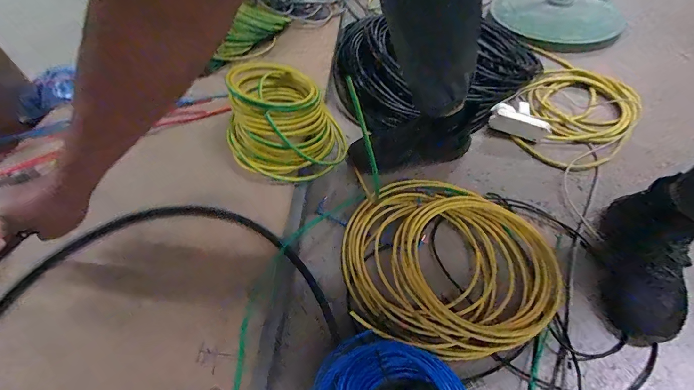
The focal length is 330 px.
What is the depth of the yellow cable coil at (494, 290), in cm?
58.8
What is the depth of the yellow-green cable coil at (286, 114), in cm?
61.7
